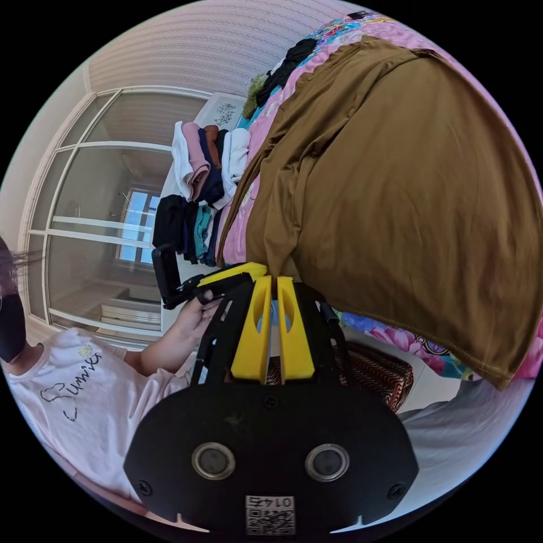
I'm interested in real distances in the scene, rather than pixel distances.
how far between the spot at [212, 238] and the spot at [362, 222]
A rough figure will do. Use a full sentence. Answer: Taking depth into account, the spot at [212, 238] and the spot at [362, 222] are 747 millimeters apart.
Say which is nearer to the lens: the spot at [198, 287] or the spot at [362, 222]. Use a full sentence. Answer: The nearer to the camera, of the spot at [198, 287] and the spot at [362, 222], is the spot at [362, 222].
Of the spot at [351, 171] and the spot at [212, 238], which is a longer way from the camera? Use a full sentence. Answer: When the spot at [351, 171] and the spot at [212, 238] are compared by camera distance, the farther is the spot at [212, 238].
